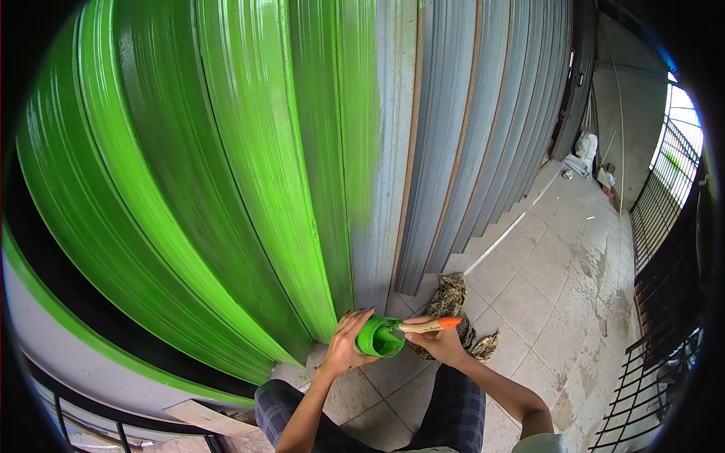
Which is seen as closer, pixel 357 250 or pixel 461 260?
pixel 357 250

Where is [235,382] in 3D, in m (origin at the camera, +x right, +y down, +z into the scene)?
(-0.405, 0.481, 0.563)

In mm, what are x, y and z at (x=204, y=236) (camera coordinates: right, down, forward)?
(-184, 2, 231)

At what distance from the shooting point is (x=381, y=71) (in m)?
0.251

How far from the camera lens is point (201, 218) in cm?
22.5

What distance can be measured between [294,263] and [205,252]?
0.175m

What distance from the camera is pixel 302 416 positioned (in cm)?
32.2

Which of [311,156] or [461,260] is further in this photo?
[461,260]

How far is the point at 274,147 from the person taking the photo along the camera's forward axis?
0.758 ft

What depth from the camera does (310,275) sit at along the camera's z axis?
0.409 meters

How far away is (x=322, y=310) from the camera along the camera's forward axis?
19.87 inches

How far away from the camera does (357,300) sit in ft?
2.133

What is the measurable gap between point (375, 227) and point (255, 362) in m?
0.508

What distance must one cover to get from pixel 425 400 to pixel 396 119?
80.9 cm

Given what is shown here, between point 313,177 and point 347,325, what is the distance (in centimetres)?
28.6

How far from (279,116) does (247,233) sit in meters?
0.193

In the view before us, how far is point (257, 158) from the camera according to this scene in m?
0.247

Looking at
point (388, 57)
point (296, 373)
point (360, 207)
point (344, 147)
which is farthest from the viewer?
point (296, 373)

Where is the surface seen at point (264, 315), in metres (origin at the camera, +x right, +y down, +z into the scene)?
(-0.182, 0.155, 0.399)

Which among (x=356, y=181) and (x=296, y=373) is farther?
(x=296, y=373)

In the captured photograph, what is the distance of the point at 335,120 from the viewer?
0.950 ft

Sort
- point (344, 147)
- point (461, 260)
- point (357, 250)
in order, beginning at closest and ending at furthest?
point (344, 147) → point (357, 250) → point (461, 260)

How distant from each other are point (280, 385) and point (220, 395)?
217 millimetres
